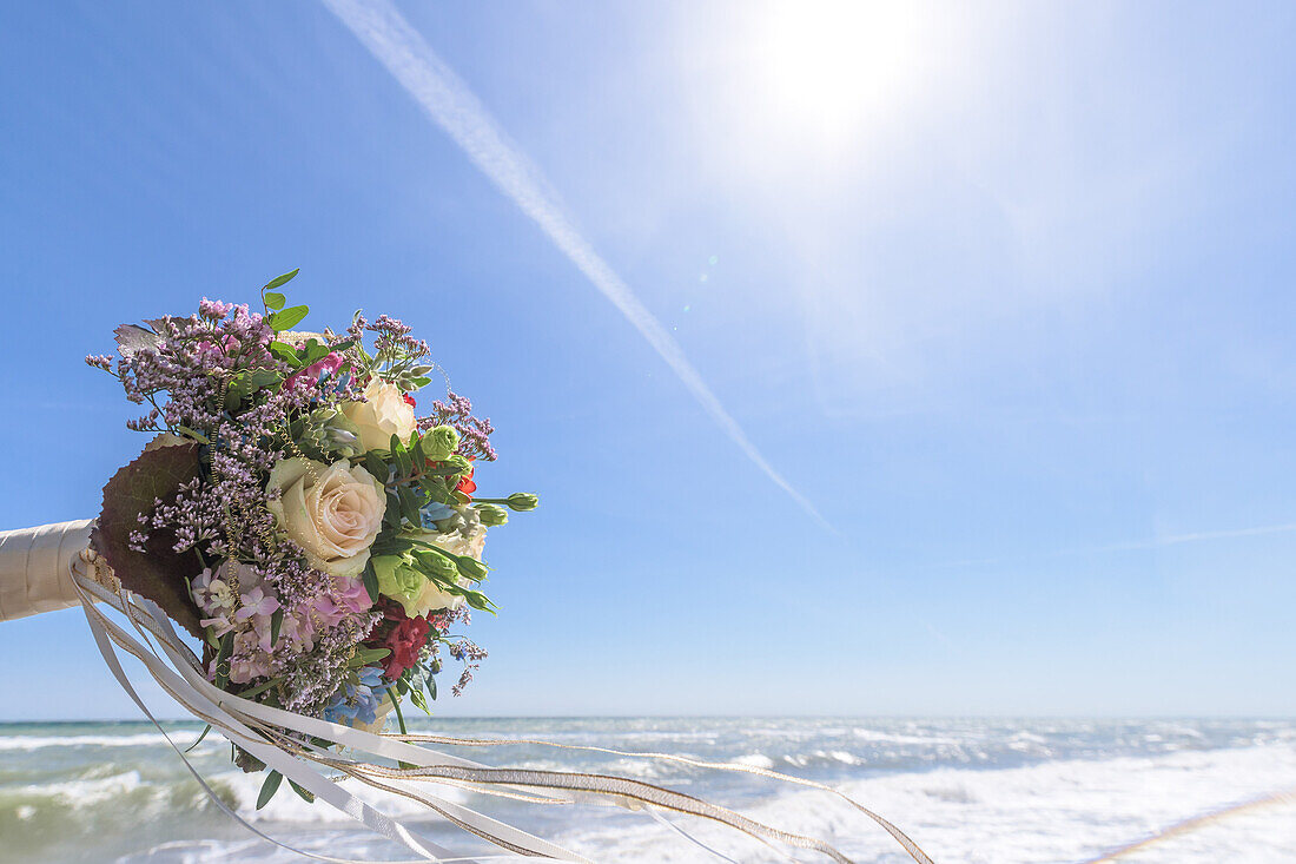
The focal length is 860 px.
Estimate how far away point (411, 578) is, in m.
0.488
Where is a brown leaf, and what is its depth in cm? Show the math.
Position in the image: (160, 555)
Endpoints: (140, 454), (177, 622)
Size in the image = √((177 − 140)² + (622 − 454)²) = 172 px
True size ≈ 9.1 cm
Distance from the camera = focal length × true size ÷ size in the image = 860 × 9.1 ÷ 172 = 45.5 cm
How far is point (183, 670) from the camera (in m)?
0.469
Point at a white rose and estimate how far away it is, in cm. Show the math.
Position in the image: (328, 512)
Endpoints: (283, 461), (368, 559)
Size in the image = √((368 − 283)² + (559 − 461)²) = 130 px
True size ≈ 6.9 cm
Distance from the camera = focal length × true size ÷ size in the image = 860 × 6.9 ÷ 130 = 45.6 cm
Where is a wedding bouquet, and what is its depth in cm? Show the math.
Position in the image: (303, 507)
Endpoints: (179, 321), (424, 710)
Size in the image = √((424 − 179)² + (710 − 321)²) = 460 px
True size ≈ 25.1 cm
Distance from the camera = focal length × true size ÷ size in the image = 860 × 25.1 ÷ 460 = 46.9 cm
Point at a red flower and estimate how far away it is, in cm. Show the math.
Position in the image: (403, 642)
Endpoints: (394, 680), (403, 609)
Size in the image = √((403 − 394)² + (680 − 609)²) = 72 px
True size ≈ 4.2 cm
Distance from the camera = focal length × true size ÷ size in the image = 860 × 4.2 ÷ 72 = 50.2 cm
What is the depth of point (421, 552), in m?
0.484
